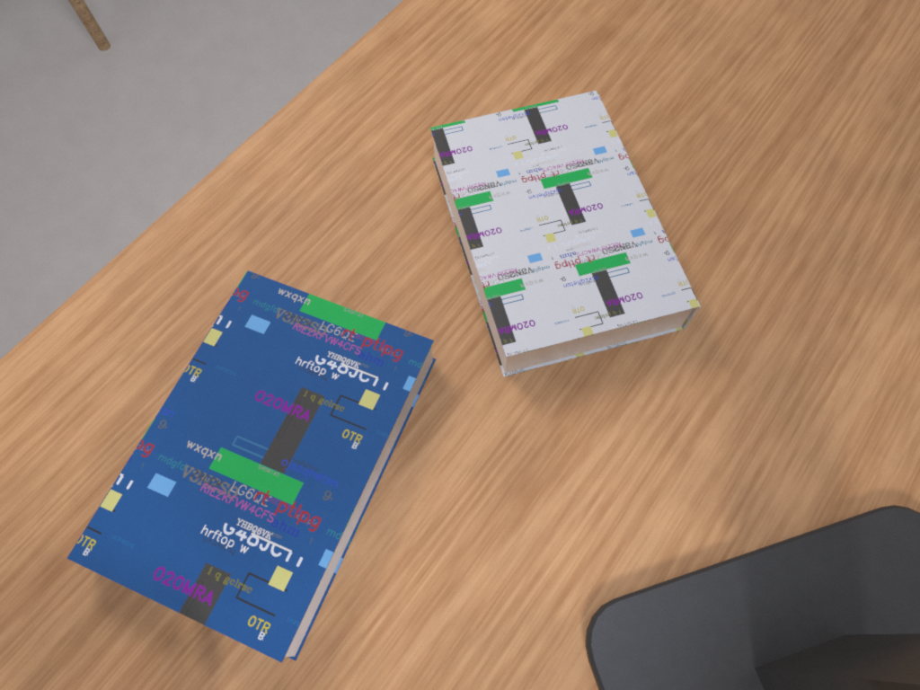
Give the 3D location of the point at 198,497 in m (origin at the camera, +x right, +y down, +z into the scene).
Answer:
(-0.148, 0.086, 0.373)

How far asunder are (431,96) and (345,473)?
32.0cm

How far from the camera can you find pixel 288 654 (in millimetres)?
352

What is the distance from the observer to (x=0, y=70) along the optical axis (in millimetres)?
1505

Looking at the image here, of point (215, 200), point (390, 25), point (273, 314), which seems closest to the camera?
point (273, 314)

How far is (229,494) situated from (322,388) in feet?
0.260

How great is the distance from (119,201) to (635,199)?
1.234 m

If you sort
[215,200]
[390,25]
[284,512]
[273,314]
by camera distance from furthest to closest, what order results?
[390,25], [215,200], [273,314], [284,512]

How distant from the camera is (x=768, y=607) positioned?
1.198ft

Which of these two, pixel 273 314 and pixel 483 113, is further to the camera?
pixel 483 113

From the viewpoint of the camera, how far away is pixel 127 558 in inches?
14.17

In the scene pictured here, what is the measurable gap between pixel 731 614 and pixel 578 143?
318mm

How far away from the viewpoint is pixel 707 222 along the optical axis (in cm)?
48.1

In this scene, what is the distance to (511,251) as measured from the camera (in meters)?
0.433

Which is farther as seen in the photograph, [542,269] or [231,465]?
[542,269]

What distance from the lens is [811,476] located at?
0.405 m

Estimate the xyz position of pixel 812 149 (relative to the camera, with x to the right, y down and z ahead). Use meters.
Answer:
(0.272, -0.151, 0.507)

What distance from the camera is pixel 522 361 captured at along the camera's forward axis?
1.389 ft

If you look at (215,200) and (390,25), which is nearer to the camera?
(215,200)

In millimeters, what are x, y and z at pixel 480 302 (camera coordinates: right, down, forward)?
(14, -30, 455)

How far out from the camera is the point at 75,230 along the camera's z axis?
1324 millimetres

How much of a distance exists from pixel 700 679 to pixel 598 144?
0.344 meters

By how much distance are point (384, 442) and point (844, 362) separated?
1.003 ft
